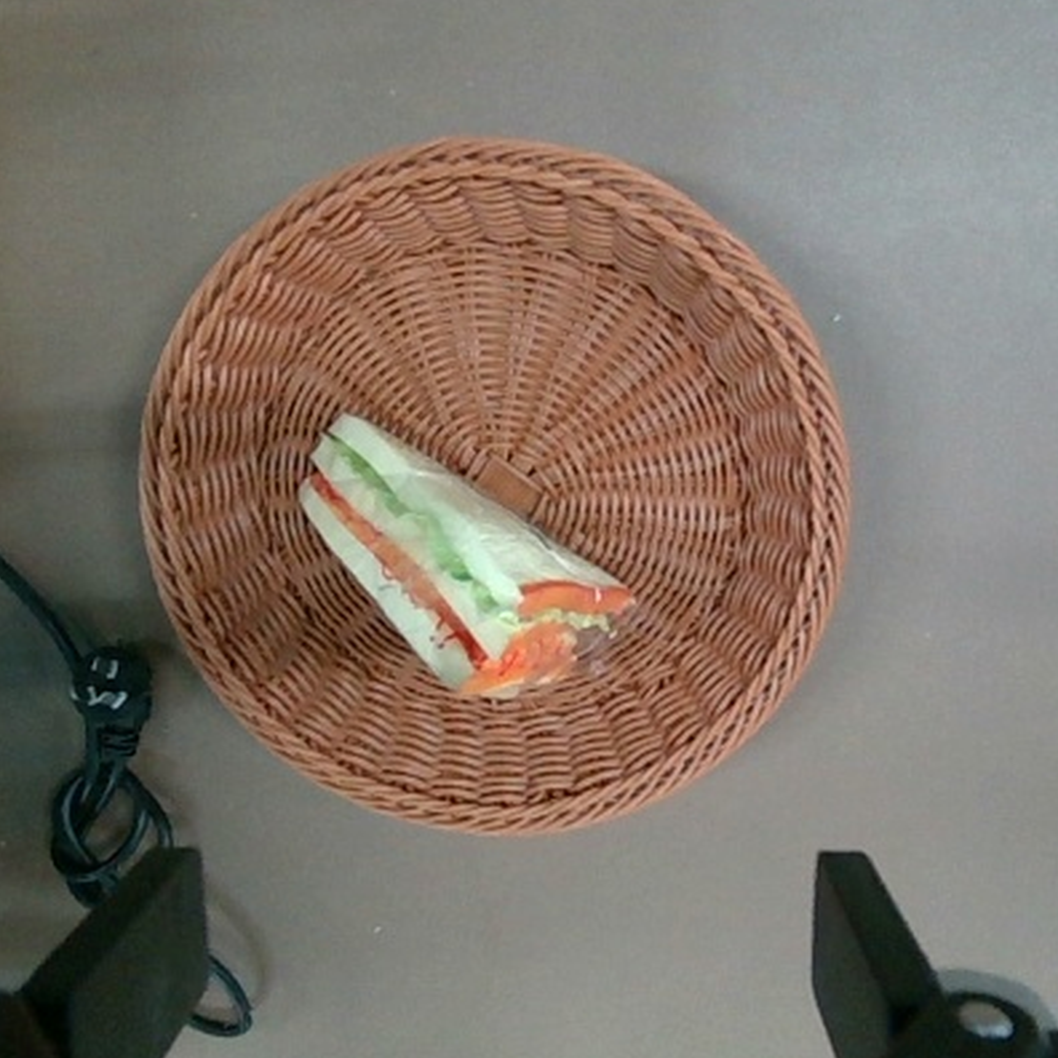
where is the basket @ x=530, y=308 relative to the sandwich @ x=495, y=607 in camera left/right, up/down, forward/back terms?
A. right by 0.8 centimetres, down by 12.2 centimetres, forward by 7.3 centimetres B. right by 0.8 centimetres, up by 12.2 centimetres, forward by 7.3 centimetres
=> B
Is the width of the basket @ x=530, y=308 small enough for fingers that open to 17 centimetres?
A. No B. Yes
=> A
